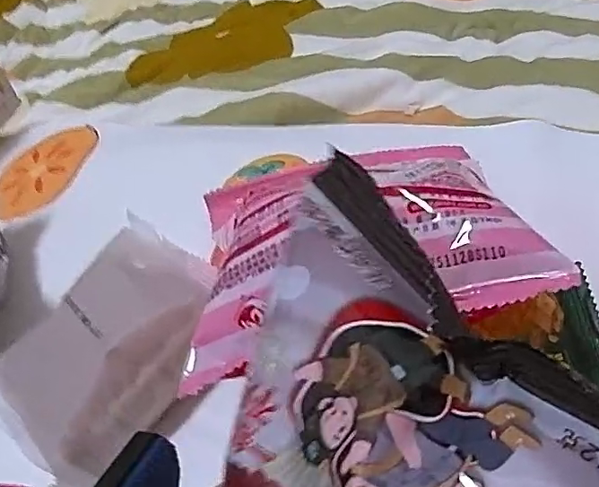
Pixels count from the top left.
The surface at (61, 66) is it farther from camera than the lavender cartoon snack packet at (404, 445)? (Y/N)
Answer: Y
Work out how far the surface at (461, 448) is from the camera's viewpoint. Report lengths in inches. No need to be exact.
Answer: About 3 in
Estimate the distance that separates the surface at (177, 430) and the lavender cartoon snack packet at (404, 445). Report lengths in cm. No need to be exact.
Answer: About 12 cm
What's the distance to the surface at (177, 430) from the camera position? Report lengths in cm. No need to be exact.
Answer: About 18 cm
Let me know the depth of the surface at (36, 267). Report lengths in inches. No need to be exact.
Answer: About 10 in
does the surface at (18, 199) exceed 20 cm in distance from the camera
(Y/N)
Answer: Y
